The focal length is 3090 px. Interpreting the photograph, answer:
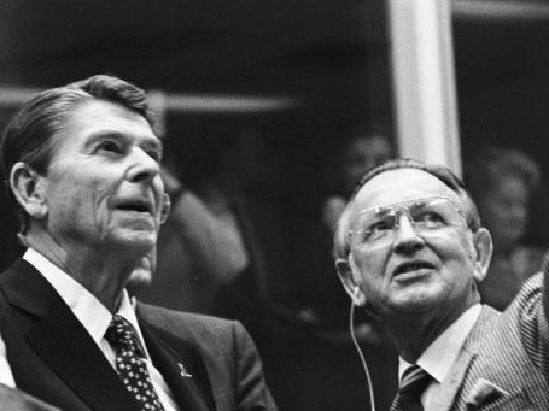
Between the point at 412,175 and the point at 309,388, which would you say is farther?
the point at 309,388

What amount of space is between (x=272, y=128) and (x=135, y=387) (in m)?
4.99

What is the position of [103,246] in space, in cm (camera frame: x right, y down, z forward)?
(-25, 6, 450)

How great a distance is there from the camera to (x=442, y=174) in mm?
4950

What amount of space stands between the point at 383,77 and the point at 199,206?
698 millimetres

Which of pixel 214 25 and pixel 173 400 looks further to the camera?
pixel 214 25

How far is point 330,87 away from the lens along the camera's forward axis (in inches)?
360

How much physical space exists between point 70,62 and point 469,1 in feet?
3.93

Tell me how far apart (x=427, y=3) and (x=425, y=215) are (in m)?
3.79

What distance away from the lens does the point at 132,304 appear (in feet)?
15.8

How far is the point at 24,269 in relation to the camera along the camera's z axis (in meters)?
4.51

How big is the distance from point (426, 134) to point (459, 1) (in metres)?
0.79

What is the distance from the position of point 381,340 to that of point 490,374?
4115mm

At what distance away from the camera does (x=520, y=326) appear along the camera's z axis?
4294mm

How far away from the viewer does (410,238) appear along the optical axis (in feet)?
15.3

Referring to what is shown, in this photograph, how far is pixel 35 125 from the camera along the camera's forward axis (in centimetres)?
466

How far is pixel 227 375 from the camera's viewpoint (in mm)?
4937

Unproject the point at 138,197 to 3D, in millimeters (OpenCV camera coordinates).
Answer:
(-199, -12, 4525)

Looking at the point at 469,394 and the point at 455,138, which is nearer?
the point at 469,394

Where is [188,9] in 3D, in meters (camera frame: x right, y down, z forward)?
(-0.26, -0.59, 9.30)

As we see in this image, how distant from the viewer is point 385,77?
862 cm
